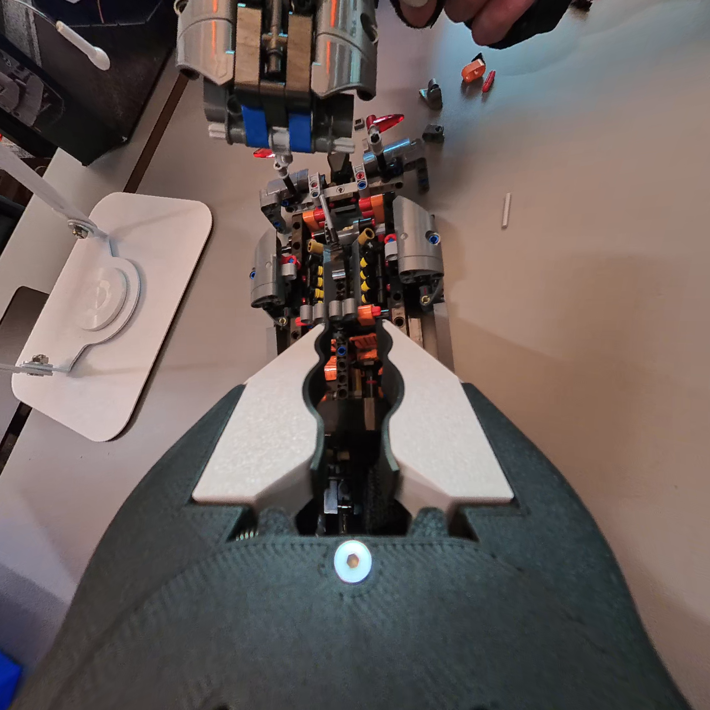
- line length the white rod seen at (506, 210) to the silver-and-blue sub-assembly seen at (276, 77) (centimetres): 15.5
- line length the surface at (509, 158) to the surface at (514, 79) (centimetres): 6.8
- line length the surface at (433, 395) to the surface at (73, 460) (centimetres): 31.5
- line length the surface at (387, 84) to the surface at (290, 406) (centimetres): 29.4
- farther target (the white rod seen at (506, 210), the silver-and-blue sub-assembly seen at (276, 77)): white rod
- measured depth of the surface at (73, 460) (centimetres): 25.0
